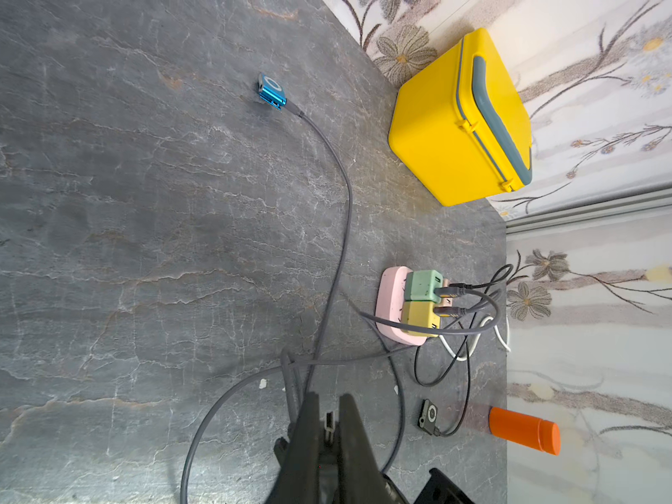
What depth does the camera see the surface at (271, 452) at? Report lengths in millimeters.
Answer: 284
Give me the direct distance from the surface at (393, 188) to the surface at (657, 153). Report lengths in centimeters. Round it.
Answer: 59
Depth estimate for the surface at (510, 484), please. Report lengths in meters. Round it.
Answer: 0.70
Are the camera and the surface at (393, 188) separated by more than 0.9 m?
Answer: No.
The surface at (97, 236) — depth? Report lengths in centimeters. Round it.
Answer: 21
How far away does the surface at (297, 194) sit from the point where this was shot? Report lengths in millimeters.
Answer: 345
